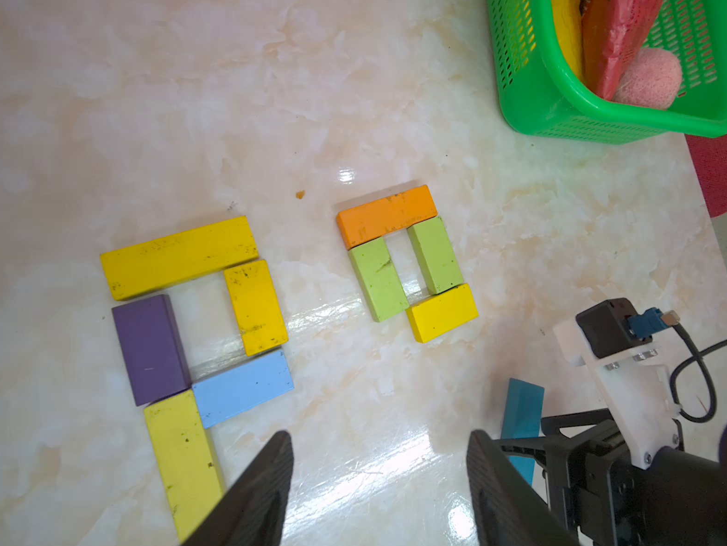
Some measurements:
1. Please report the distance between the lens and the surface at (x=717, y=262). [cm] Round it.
39 centimeters
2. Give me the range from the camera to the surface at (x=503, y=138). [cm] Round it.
32 centimeters
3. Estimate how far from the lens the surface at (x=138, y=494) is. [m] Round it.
0.21 meters
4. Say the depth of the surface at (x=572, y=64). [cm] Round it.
27 centimeters
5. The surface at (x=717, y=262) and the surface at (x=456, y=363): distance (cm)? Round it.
42 centimeters
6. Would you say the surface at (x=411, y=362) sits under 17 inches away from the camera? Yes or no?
yes
